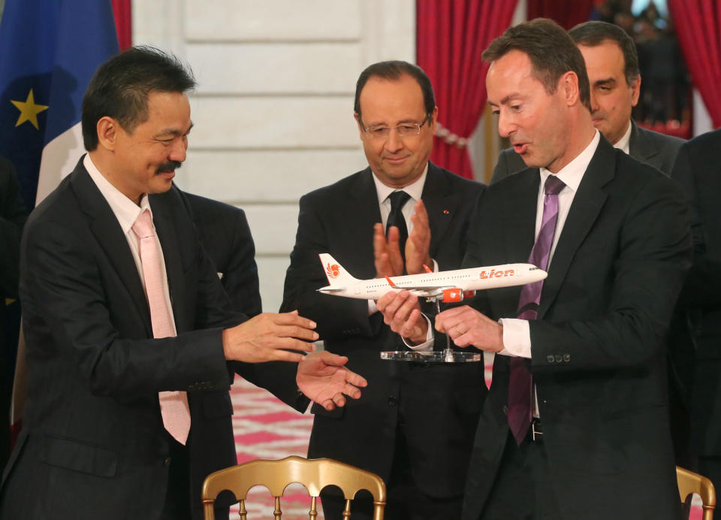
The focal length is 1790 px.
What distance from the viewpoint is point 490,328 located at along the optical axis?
13.9ft

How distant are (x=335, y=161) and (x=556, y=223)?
453 inches

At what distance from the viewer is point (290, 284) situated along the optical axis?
20.1 feet

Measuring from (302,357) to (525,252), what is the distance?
0.67m

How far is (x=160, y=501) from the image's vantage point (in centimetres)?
459

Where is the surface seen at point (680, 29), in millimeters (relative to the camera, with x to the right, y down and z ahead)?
(3076, -2216, 17187)

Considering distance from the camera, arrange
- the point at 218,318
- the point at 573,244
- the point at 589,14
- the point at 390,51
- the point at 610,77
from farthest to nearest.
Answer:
the point at 589,14 > the point at 390,51 > the point at 610,77 > the point at 218,318 > the point at 573,244

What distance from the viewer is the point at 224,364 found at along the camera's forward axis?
447cm

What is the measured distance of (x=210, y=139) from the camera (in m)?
16.0

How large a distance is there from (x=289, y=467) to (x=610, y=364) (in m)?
1.25

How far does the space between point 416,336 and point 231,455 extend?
975 mm

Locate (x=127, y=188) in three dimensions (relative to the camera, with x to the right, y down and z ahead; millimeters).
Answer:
(-628, -191, 4809)

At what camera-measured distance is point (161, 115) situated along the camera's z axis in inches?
187

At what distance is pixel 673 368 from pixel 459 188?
941mm

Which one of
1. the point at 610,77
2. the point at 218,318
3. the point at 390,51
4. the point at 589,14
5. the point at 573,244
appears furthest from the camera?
the point at 589,14

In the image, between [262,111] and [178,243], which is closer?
[178,243]

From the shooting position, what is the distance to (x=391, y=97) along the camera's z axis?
591cm

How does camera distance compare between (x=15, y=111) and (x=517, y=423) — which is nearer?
(x=517, y=423)

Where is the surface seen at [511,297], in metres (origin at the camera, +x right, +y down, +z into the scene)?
(0.41, 0.10, 4.83)

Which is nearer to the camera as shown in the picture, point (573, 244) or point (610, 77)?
point (573, 244)

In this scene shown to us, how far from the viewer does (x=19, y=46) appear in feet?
24.7

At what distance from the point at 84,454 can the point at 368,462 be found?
1.35 metres

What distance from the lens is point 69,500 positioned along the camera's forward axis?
14.3 feet
